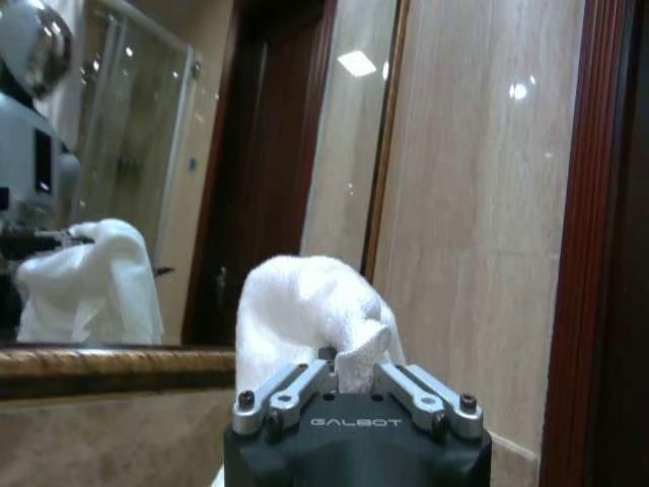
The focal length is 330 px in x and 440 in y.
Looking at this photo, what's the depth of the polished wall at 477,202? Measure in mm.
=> Roughly 771 millimeters from the viewpoint.
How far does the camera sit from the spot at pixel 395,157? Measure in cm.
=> The spot at pixel 395,157 sits about 93.8 centimeters away.
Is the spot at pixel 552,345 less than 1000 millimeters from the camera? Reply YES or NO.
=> YES.
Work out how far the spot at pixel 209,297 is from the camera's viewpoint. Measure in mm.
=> Roughly 1590 millimeters from the viewpoint.
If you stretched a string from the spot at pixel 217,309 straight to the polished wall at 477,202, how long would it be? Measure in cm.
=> Best guess: 123.7 centimeters.
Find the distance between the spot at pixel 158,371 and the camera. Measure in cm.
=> Looks like 48.3 centimeters.
